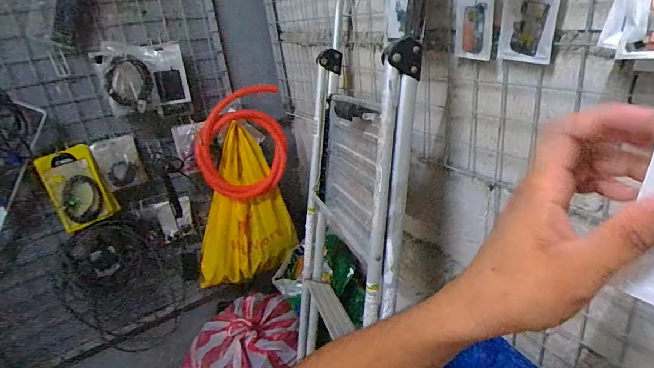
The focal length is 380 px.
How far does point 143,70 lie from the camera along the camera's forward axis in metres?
0.905

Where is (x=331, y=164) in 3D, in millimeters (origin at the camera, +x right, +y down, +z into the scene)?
(10, -45, 895)

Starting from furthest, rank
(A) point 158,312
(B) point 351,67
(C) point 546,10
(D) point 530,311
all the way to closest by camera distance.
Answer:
(A) point 158,312 → (B) point 351,67 → (C) point 546,10 → (D) point 530,311

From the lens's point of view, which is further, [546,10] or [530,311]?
[546,10]

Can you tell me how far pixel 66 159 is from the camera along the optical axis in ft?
2.725

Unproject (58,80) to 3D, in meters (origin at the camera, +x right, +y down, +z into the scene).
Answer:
(-0.560, -0.217, 0.790)

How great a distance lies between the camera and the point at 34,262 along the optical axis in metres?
0.912

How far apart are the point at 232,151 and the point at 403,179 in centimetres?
63.3

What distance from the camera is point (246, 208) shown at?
44.11 inches

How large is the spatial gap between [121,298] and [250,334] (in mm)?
407

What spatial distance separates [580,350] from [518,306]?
533 mm

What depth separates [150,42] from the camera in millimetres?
959

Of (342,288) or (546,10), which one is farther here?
(342,288)

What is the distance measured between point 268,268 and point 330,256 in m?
0.195

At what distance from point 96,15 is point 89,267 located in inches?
24.67

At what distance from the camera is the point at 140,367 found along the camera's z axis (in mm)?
1156

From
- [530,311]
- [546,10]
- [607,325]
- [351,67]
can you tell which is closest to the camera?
[530,311]

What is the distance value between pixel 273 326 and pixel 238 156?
1.620ft

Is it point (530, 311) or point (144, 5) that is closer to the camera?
point (530, 311)

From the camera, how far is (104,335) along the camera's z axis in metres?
1.100

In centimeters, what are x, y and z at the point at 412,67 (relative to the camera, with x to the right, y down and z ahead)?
(12.1, -16.4, 53.6)

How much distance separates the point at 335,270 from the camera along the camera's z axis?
1106 mm

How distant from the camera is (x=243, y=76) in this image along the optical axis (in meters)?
1.157
